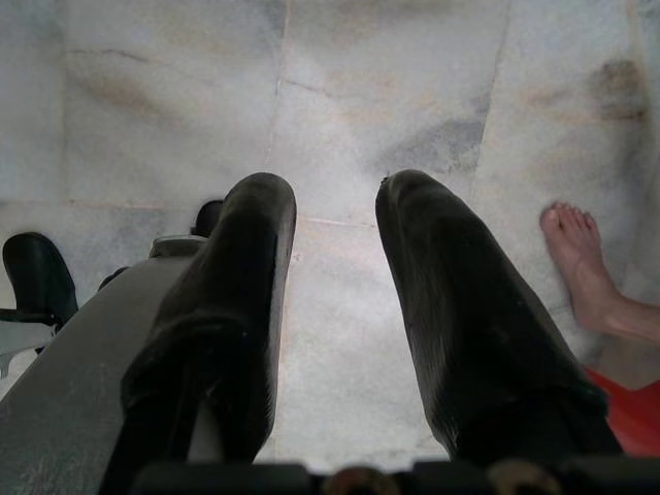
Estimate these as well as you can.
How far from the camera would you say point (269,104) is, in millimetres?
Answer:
approximately 604 mm
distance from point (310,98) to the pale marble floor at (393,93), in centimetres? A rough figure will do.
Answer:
approximately 13 cm
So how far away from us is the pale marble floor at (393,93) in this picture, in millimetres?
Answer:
approximately 625 mm
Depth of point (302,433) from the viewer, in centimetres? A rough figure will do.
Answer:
approximately 70 cm
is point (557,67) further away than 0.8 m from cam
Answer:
no
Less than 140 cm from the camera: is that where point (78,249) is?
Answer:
yes
